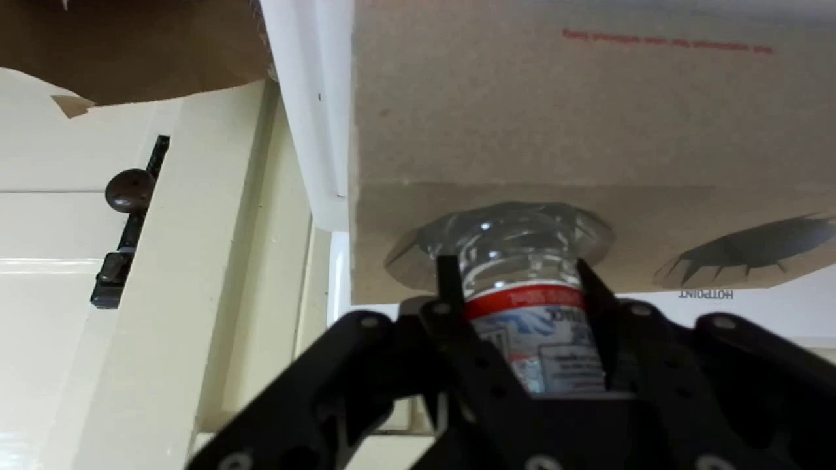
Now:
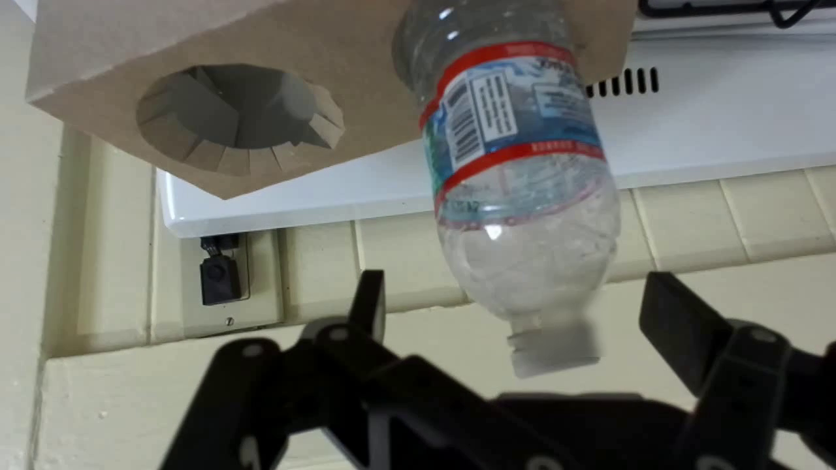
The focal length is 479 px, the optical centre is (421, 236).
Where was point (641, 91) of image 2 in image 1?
hidden
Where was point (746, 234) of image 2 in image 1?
out of view
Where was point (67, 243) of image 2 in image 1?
[226, 322]
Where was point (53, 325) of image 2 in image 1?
[206, 400]
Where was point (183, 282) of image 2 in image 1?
hidden
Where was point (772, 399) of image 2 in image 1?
on the gripper
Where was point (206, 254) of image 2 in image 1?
hidden
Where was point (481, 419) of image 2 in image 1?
on the gripper
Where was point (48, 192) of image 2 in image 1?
[218, 274]
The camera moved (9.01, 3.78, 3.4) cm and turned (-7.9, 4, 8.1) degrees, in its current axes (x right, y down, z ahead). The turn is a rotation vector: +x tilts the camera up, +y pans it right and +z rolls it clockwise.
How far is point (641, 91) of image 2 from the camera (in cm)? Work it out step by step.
In image 1: hidden, so can't triangulate
Depth by eye ≈ 37.6 cm
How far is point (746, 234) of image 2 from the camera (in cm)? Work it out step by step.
In image 1: out of view, so can't triangulate
Depth by eye ≈ 41.3 cm
